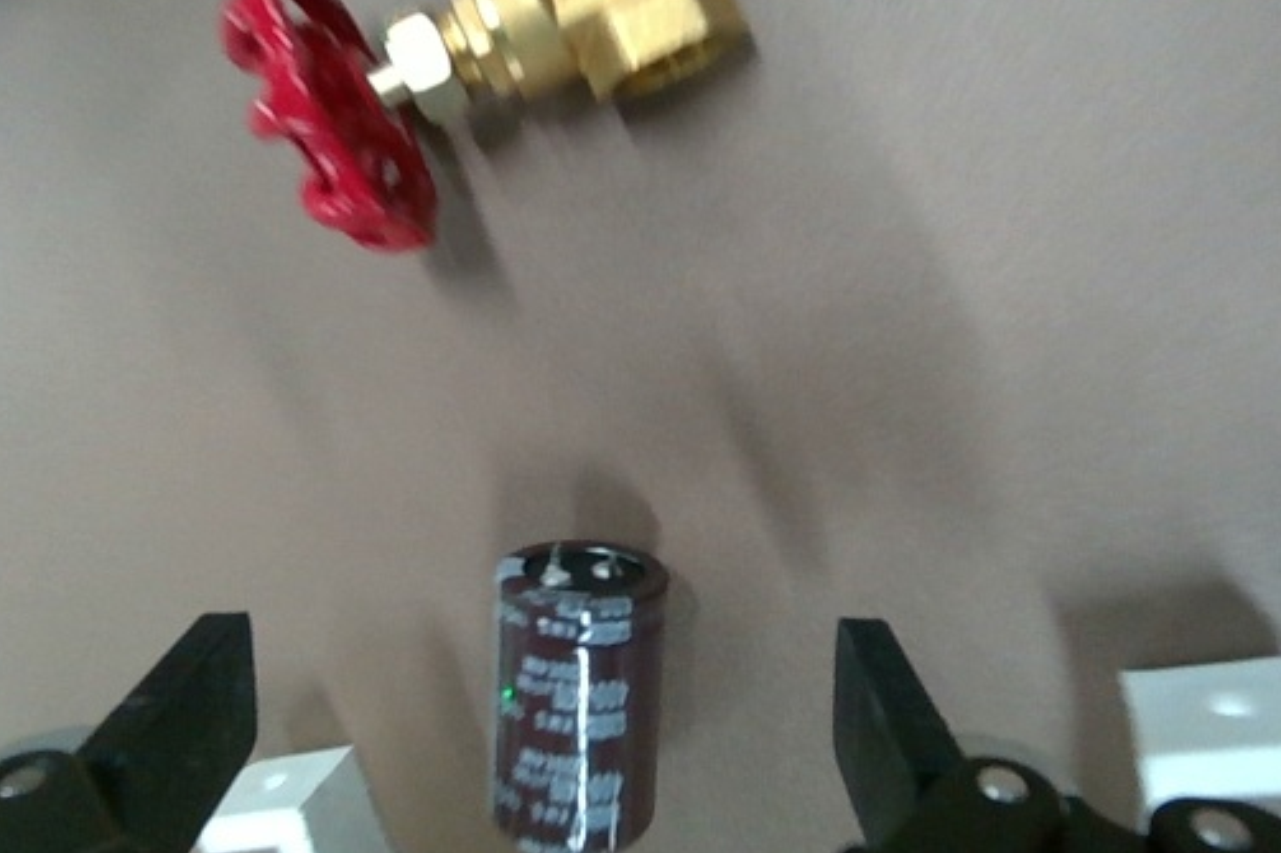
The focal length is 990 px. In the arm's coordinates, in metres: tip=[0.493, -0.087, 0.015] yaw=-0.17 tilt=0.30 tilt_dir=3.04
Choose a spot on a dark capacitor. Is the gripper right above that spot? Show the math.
Dark capacitor: pixel (581, 701)
Spot straight below the gripper: (544, 671)
Offset right in the picture ≈ 0.007 m
Offset up in the picture ≈ -0.004 m
Picture right, in the arm's axes = (cos(yaw), sin(yaw)) = (cos(-0.17), sin(-0.17)) = (0.986, -0.169)
Picture up, in the arm's axes = (-sin(yaw), cos(yaw)) = (0.169, 0.986)
Move = offset right × picture right + offset up × picture up = 0.007 × (0.986, -0.169) + (-0.004) × (0.169, 0.986) = (0.006, -0.005) m
Target = tip + move = (0.493, -0.087) + (0.006, -0.005) = (0.499, -0.092) m
Length of the move = √(0.006² + (-0.005)²) = 0.008 m
Lined up (within 0.02 m)? 0.008 < 0.02, so yes
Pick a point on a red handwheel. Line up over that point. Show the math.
Red handwheel: pixel (324, 103)
Spot straight below the gripper: (544, 671)
Offset right in the picture ≈ -0.026 m
Offset up in the picture ≈ 0.093 m
Picture right, in the arm's axes = (cos(yaw), sin(yaw)) = (cos(-0.17), sin(-0.17)) = (0.986, -0.169)
Picture up, in the arm's axes = (-sin(yaw), cos(yaw)) = (0.169, 0.986)
Move = offset right × picture right + offset up × picture up = -0.026 × (0.986, -0.169) + 0.093 × (0.169, 0.986) = (-0.010, 0.096) m
Target = tip + move = (0.493, -0.087) + (-0.010, 0.096) = (0.483, 0.009) m
Length of the move = √((-0.010)² + 0.096²) = 0.097 m
Lined up before the move (within 0.02 m)? 0.097 ≥ 0.02, so no
